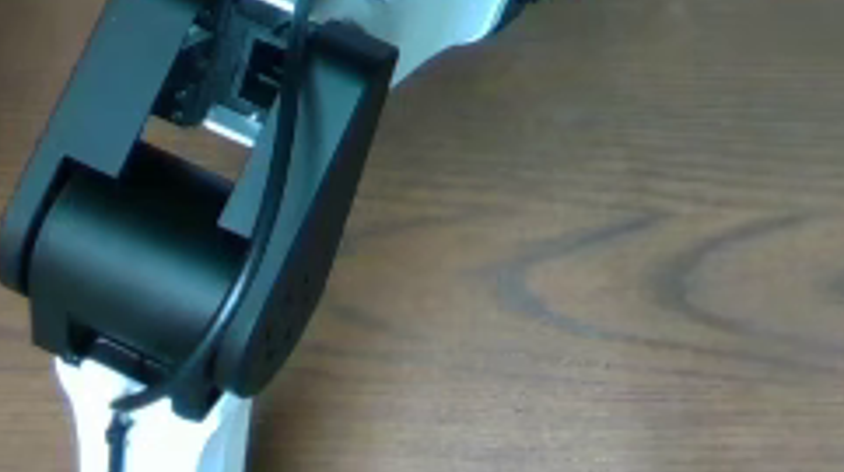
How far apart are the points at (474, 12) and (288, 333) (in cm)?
18.2
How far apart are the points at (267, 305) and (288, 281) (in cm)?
1.3
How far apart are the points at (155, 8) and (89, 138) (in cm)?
4.6
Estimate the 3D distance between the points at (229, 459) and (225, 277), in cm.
15.2
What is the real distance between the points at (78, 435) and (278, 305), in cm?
12.1
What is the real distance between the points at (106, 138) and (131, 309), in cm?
5.5
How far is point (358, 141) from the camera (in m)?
0.523
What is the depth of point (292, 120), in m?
0.506
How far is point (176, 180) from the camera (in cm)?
52.4
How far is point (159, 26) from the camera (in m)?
0.514
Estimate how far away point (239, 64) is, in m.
0.542
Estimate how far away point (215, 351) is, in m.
0.501
